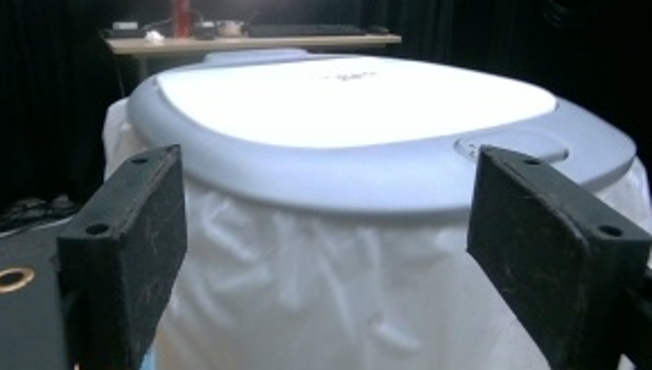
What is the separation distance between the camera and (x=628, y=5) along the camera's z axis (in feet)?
4.49

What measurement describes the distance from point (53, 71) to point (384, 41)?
126.7 cm

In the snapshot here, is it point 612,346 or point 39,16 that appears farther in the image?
point 39,16

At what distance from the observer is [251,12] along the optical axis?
197.3cm

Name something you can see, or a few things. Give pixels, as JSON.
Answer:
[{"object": "white bag", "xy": [346, 323]}]

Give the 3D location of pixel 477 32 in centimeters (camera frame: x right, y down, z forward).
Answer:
(48.3, -49.1, 159.1)

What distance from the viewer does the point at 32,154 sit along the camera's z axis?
6.197ft

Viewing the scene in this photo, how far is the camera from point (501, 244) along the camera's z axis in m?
0.09

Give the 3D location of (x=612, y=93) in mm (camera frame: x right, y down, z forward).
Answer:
(817, -264, 1458)

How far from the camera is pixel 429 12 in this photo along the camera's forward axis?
2468 millimetres

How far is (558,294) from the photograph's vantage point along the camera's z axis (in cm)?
7.9

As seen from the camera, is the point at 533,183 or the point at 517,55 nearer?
the point at 533,183

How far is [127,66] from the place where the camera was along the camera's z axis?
1806mm

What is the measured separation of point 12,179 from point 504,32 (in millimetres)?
1911

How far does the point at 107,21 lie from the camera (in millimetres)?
1787

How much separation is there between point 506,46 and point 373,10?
2.764 feet

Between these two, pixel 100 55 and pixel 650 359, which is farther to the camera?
pixel 100 55

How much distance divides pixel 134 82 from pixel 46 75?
353mm
